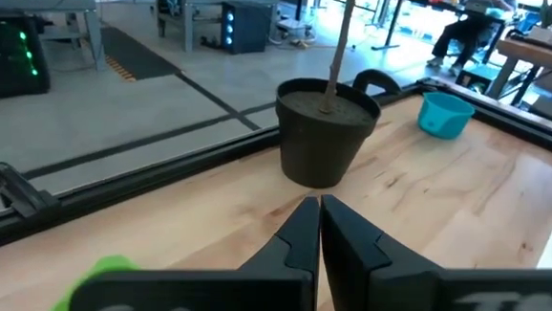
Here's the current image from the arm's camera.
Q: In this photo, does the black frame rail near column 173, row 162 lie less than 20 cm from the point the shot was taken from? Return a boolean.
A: False
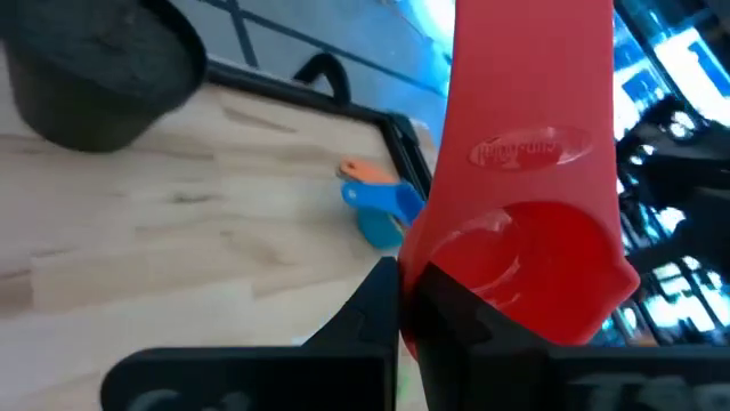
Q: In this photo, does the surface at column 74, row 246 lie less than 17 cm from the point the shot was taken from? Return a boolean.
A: False
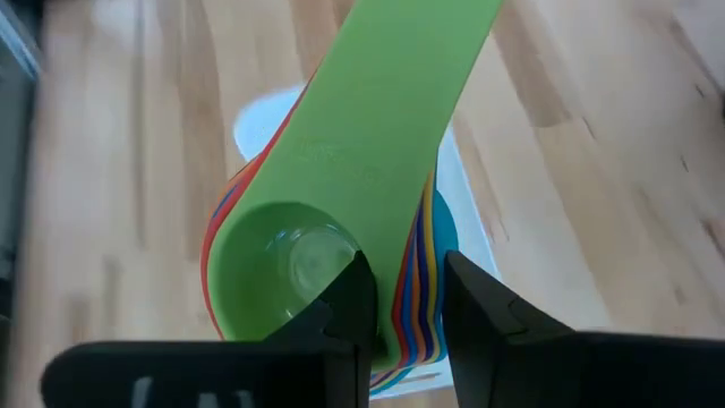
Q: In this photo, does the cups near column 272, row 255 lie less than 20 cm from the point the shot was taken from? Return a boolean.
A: True
